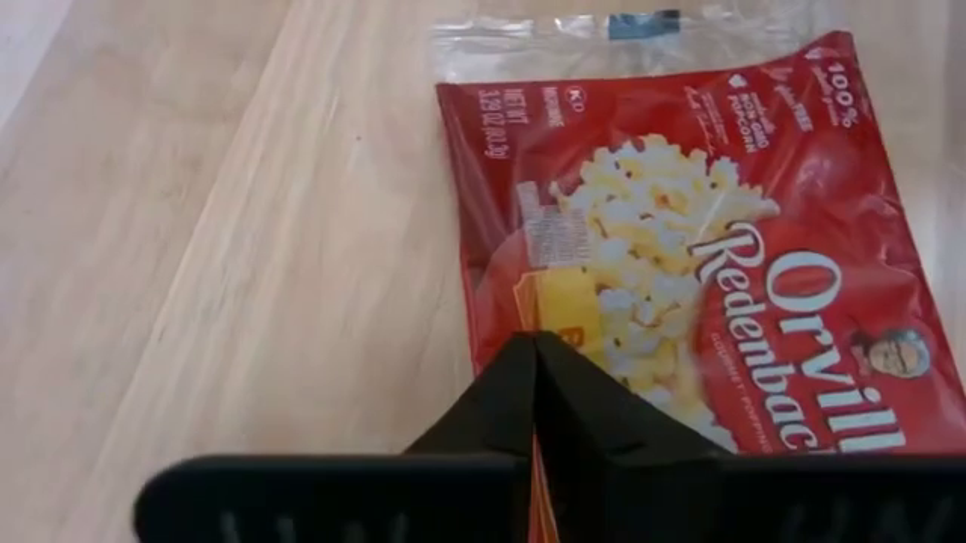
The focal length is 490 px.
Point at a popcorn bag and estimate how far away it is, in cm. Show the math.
Pixel: (686, 228)
Endpoints: (462, 251), (905, 224)
Apparent size = sqrt((905 - 462)^2 + (251 - 224)^2) = 444 px
Physical size: about 10.3 cm
Depth = focal length * physical size / apparent size = 490 * 10.3 / 444 = 11.4 cm
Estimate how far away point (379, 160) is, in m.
0.12
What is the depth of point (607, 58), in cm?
12.9
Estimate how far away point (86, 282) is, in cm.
10.2
